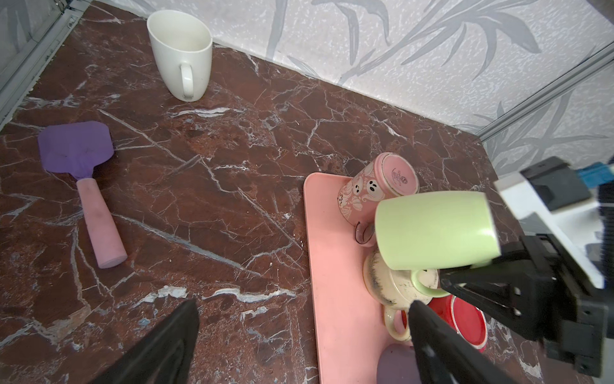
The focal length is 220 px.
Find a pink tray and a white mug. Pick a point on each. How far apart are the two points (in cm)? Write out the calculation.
Pink tray: pixel (352, 336), depth ≈ 32.4 cm
White mug: pixel (180, 35), depth ≈ 34.2 cm
Offset across the image ≈ 51.3 cm
Depth offset = 34.2 - 32.4 = 1.8 cm
Total distance = √(offset across the image² + depth offset²) = √(51.3² + 1.8²) = 51.3 cm
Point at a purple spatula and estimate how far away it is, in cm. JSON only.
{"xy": [75, 146], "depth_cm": 27.5}
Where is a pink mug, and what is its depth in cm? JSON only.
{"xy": [387, 179], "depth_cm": 31.8}
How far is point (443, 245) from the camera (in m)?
0.221
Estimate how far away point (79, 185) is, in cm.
25.1
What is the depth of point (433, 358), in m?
0.080
